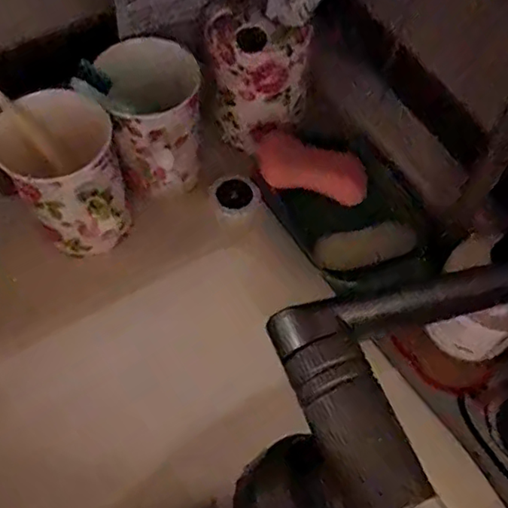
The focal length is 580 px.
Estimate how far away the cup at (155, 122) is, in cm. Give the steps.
Endpoints: (141, 36), (183, 192)
Actual size ~ 12.2 cm
Size in the image = sqrt((183 - 141)**2 + (192 - 36)**2) = 162 px
Distance = focal length * actual size / size in the image = 580 * 12.2 / 162 = 43.7 cm
